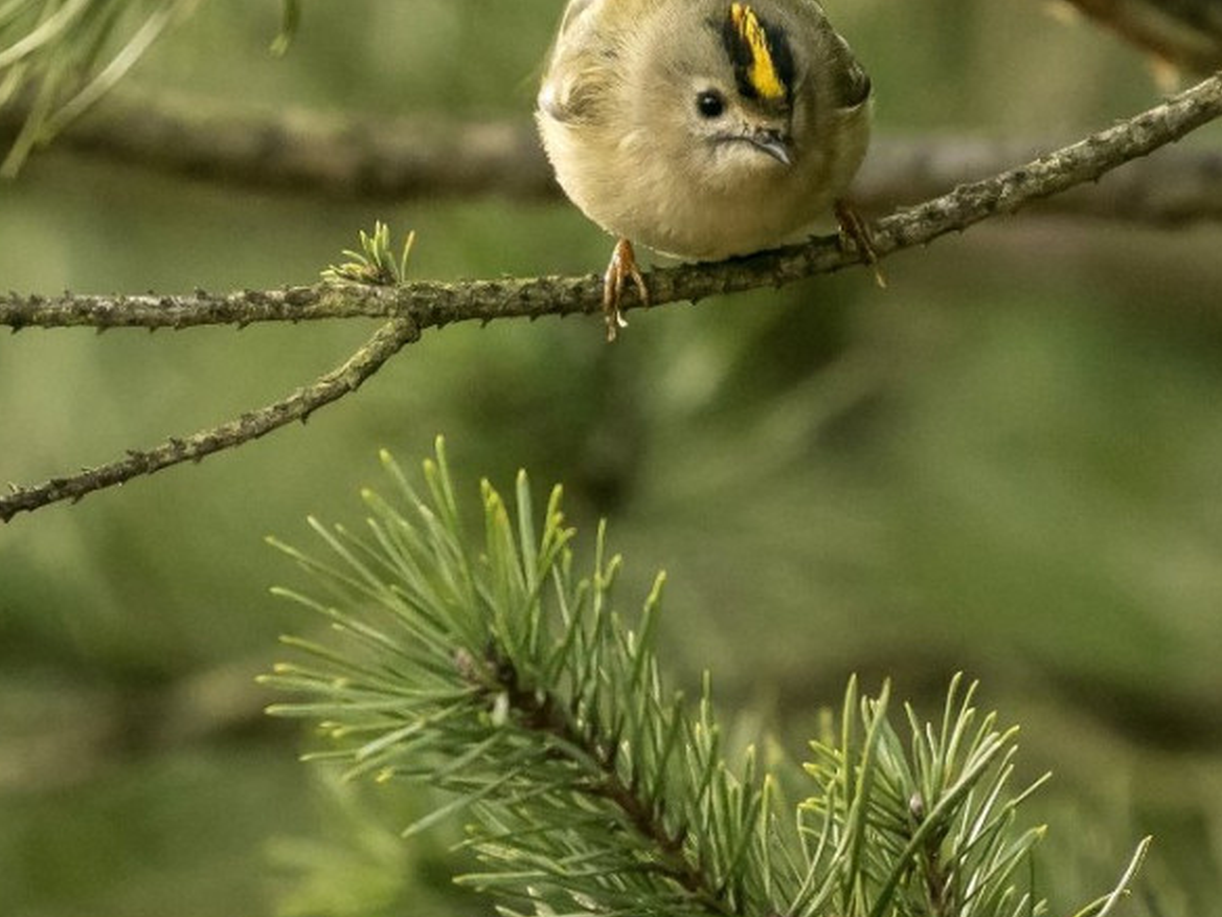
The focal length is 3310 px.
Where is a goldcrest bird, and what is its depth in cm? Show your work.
Position in the image: (702, 112)
Edges: (547, 65), (861, 153)
Size in pixels = sqrt((861 - 547)^2 + (153 - 65)^2) = 326 px
Actual size: about 6.2 cm
Depth = focal length * actual size / size in pixels = 3310 * 6.2 / 326 = 63.0 cm
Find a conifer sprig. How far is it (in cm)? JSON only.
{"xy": [662, 790], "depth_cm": 44.2}
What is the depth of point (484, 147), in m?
0.743
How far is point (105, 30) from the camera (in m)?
0.575
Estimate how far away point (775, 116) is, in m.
0.610
